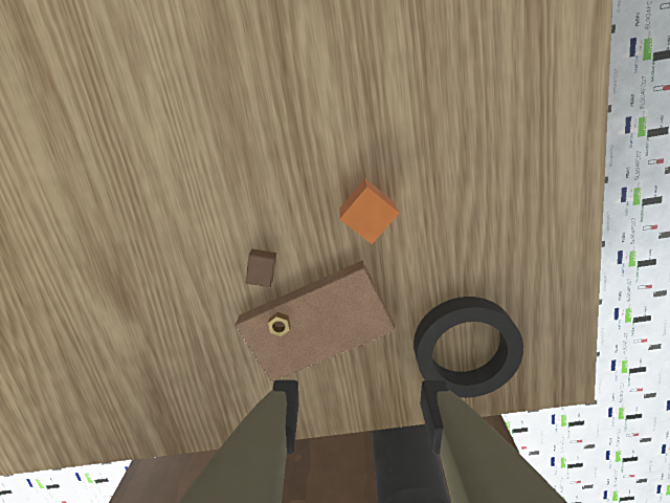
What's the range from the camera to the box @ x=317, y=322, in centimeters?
44.9 centimeters

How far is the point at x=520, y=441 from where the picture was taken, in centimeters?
132.2 centimeters

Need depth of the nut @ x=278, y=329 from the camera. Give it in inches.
17.6 inches

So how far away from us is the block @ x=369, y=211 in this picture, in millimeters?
391 millimeters

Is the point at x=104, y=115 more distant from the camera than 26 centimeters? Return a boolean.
true

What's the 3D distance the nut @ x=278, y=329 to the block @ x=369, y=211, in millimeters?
152 millimeters

